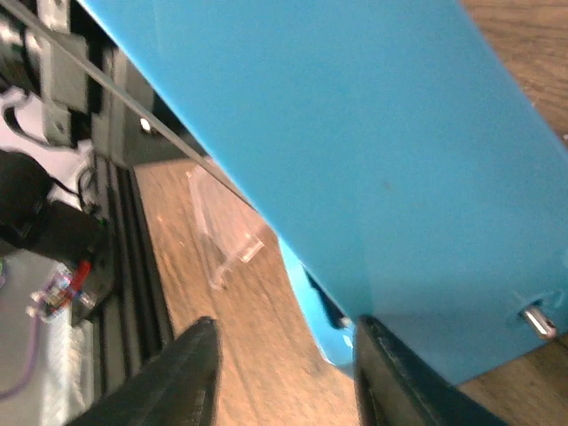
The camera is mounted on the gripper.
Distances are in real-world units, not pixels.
distance the spot at (424, 207) to the spot at (185, 93) = 0.060m
depth of the spot at (49, 212) = 0.350m
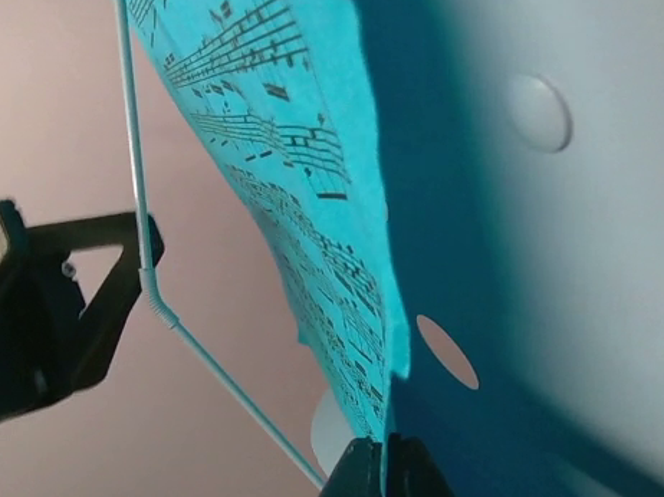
distance the spot at (289, 355) to the spot at (217, 275) = 0.120m
depth of the spot at (65, 458) = 0.547m
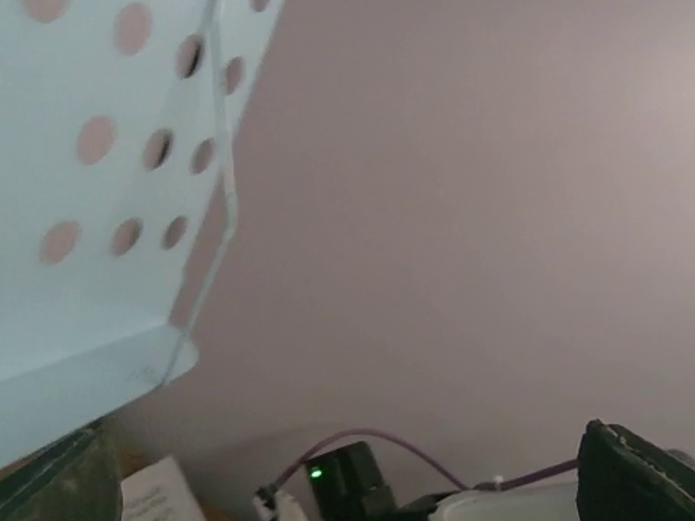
distance the spot at (309, 73) to the spot at (359, 401) = 0.450m
depth of the spot at (309, 73) = 0.807m
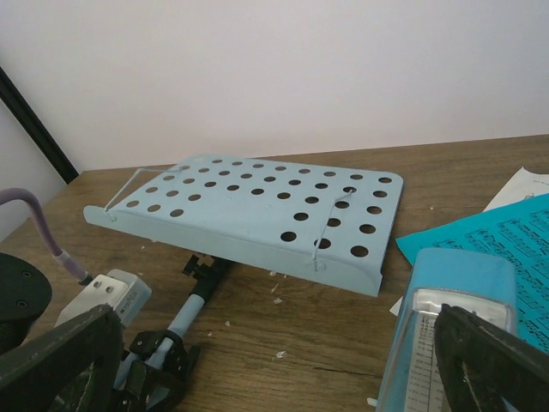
distance the spot at (67, 309) to the spot at (402, 131) = 0.530m
depth of the spot at (402, 131) = 0.565m
